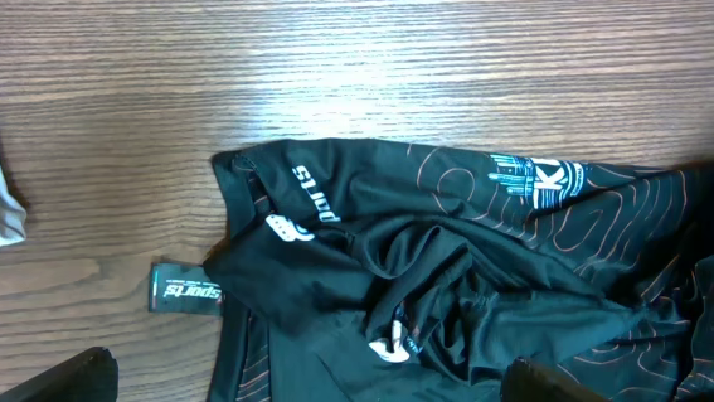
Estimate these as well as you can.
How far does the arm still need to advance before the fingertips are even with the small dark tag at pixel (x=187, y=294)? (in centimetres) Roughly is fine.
13

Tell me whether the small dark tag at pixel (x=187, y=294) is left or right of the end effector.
left

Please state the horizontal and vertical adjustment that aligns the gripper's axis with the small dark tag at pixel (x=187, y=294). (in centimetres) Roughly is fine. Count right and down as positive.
[-7, 7]

